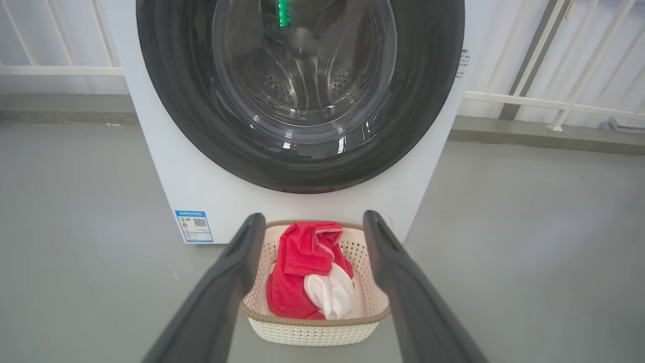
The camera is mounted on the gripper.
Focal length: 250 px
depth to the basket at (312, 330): 430 millimeters.
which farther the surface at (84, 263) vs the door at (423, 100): The surface at (84, 263).
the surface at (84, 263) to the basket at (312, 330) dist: 554 millimeters.
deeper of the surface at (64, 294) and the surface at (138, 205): The surface at (138, 205).
